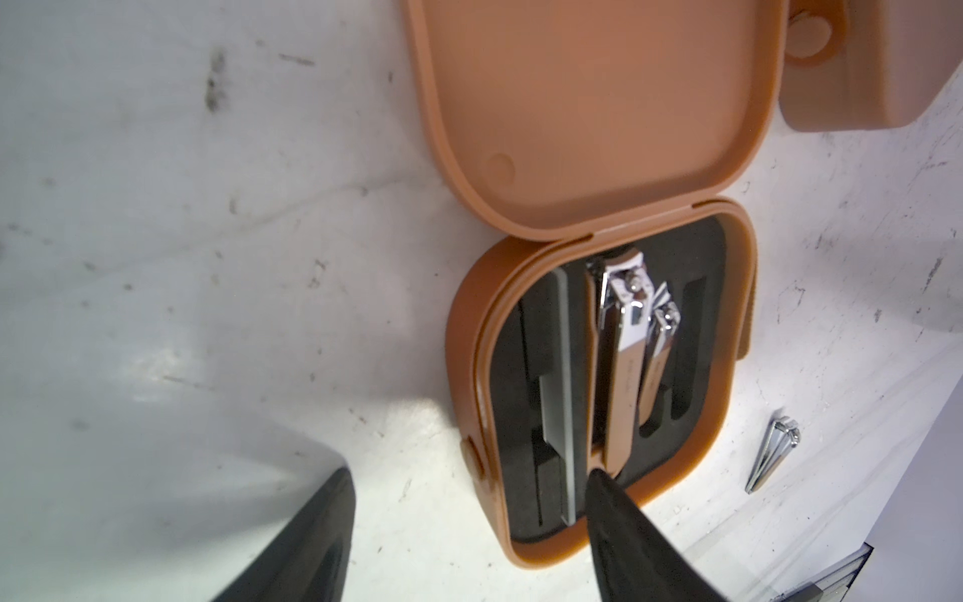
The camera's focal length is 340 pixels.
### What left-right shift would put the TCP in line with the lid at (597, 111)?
3.1 cm to the right.

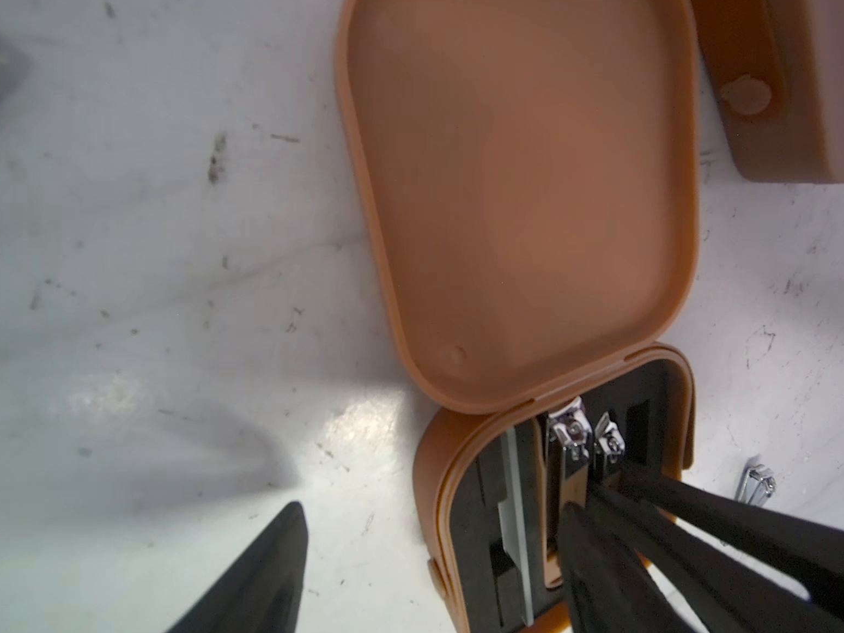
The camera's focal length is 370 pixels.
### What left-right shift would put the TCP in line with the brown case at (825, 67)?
11.2 cm to the right.

